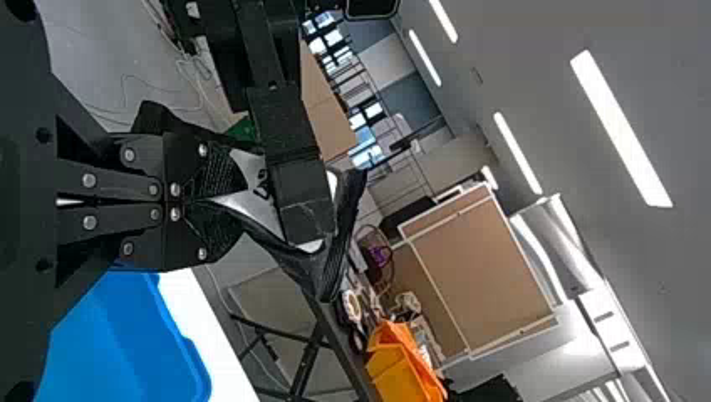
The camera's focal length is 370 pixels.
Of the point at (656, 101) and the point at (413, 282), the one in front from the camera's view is the point at (656, 101).
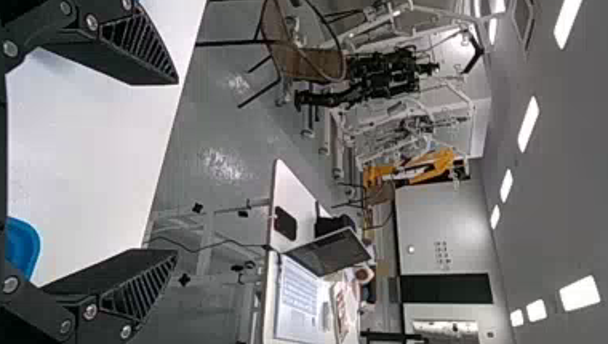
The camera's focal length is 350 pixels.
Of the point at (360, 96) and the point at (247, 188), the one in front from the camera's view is the point at (247, 188).
